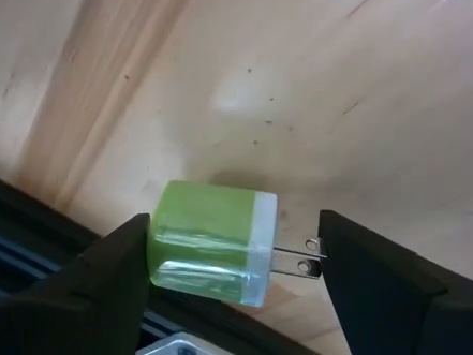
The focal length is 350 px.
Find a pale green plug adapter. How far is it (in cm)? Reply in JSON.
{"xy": [209, 241], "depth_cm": 9.0}
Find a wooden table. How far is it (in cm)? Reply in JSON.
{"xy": [375, 87], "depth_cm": 8.7}
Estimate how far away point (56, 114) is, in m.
0.114
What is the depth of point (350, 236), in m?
0.085
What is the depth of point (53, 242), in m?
0.142
